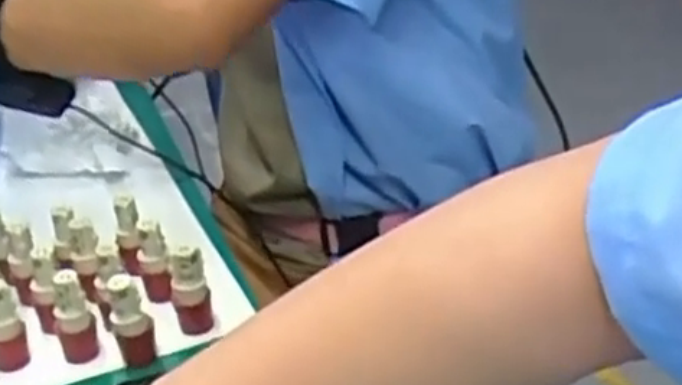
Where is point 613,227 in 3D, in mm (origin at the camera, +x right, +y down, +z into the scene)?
(92, 12, 329)

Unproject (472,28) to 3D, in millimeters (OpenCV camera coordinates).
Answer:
(116, -145, 861)

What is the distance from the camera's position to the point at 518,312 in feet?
1.177

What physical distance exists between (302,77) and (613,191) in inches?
19.74

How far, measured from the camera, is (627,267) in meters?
0.327

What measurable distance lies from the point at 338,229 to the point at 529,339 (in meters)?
0.524

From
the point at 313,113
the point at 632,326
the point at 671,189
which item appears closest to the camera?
the point at 671,189

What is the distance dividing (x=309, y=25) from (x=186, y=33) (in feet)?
0.472

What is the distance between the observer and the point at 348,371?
0.371 m

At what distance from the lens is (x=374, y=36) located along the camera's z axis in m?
0.789

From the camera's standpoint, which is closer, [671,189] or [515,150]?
[671,189]

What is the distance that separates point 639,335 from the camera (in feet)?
1.103

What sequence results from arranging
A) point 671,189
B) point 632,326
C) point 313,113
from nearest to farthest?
1. point 671,189
2. point 632,326
3. point 313,113

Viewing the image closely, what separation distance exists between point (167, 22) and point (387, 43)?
0.684 ft

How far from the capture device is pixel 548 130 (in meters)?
0.883

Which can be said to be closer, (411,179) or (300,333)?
(300,333)

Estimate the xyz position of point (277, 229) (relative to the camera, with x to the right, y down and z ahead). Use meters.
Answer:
(-0.060, 0.035, 0.915)

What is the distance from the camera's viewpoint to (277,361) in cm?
37.0

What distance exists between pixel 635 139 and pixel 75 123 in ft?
1.978

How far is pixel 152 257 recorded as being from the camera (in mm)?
583

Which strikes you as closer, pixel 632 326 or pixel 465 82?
pixel 632 326

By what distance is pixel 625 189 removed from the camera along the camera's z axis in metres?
0.325

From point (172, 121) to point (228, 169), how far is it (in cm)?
11.0
